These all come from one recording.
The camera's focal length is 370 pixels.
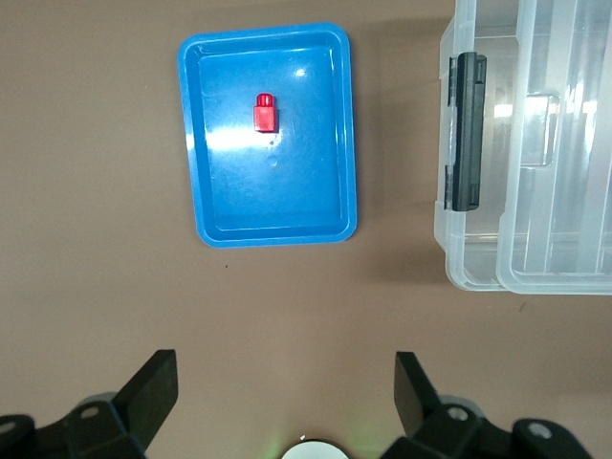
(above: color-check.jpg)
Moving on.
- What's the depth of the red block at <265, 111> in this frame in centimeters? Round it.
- Approximately 56 centimetres.
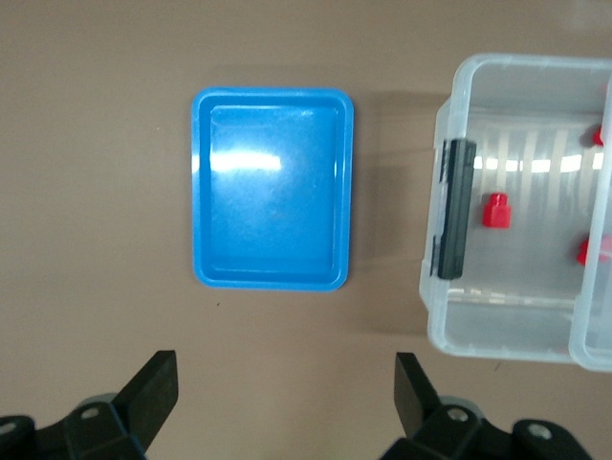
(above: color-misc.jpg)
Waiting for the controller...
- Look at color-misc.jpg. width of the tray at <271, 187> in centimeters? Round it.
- Approximately 26 centimetres.
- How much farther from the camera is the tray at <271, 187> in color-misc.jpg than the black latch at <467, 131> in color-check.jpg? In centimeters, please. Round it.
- 21 centimetres.
